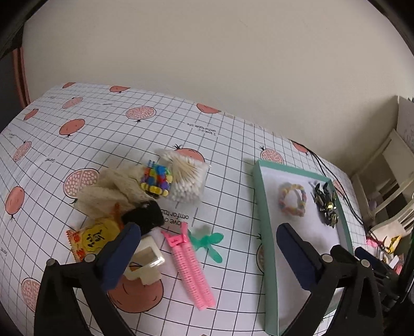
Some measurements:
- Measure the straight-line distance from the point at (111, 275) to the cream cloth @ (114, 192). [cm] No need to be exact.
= 12
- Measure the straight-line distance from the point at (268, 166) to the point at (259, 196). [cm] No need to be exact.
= 7
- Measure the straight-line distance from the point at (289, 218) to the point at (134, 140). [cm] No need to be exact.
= 32
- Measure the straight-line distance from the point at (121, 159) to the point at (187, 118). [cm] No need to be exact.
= 19
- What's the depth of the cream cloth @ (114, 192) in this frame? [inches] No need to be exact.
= 6
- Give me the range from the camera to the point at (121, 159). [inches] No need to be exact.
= 10
